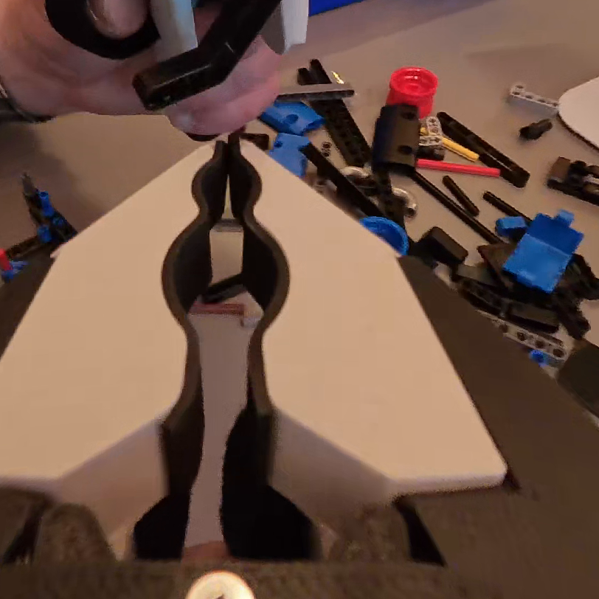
Guess how far the spot at pixel (117, 45) is from the lens. (Unit: cm)
About 17 centimeters.
Guess how far the spot at pixel (151, 319) is from the lens. (Unit: cm)
About 8 centimeters.
Guess how far the spot at pixel (517, 71) is from the lens. (Unit: cm)
About 42 centimeters.
Guess how far the spot at pixel (591, 54) is from the lens. (Unit: cm)
About 43 centimeters.
Guess how far the spot at pixel (189, 24) is from the lens. (Unit: cm)
About 15 centimeters.
Guess how far the spot at pixel (535, 518) is from the lens. (Unit: cm)
About 7 centimeters.
What is the distance between the camera and the spot at pixel (31, 445) in cm?
About 7 centimeters.
